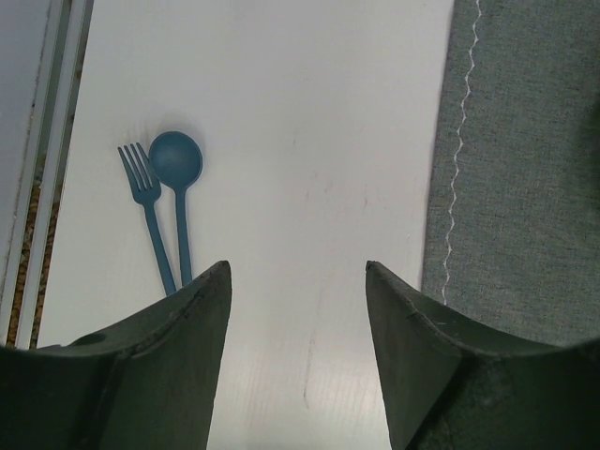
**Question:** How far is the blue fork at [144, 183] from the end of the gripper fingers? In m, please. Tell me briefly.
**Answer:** approx 0.203 m

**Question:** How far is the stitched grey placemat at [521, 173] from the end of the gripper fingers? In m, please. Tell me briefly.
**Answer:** approx 0.263 m

